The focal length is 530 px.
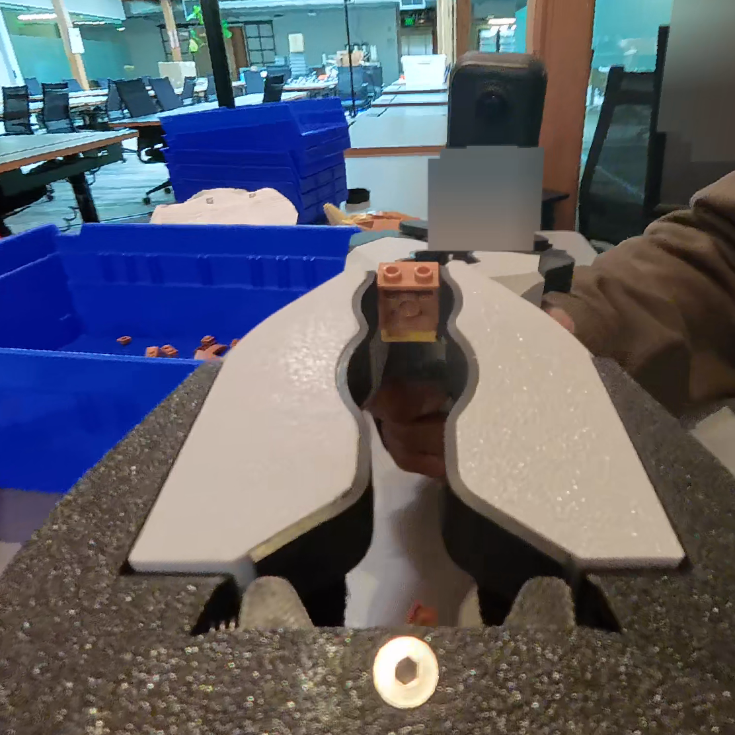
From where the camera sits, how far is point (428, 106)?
14.924ft

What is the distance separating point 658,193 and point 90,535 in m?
1.02

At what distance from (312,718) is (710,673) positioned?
0.04m

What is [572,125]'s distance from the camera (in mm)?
1600

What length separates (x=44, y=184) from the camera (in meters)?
2.43

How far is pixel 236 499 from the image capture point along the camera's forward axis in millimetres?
74

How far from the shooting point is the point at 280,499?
7.4cm

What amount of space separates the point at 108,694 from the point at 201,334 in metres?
0.45

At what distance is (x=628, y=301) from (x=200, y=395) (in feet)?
0.98

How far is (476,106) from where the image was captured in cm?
23.4

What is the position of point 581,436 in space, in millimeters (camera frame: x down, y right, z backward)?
(10, 32, -79)

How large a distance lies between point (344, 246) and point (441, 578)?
259mm

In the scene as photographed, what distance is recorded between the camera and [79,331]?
50.8cm

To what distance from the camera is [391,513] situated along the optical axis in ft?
0.97

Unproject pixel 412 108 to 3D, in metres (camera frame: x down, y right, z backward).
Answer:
(-2.190, 0.385, -4.214)

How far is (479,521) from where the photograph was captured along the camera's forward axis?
0.232 ft

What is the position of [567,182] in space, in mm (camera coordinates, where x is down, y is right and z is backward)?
(-630, 675, -1678)
